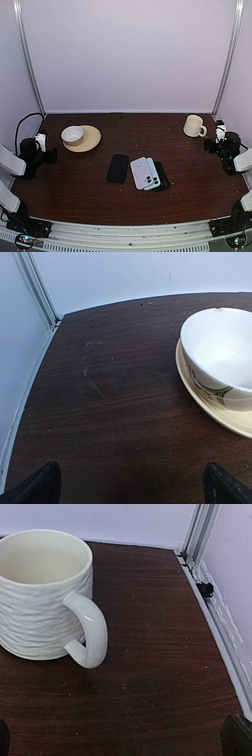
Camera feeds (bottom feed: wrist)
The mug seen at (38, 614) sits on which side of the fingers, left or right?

Left

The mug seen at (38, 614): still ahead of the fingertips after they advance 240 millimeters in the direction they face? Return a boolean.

False

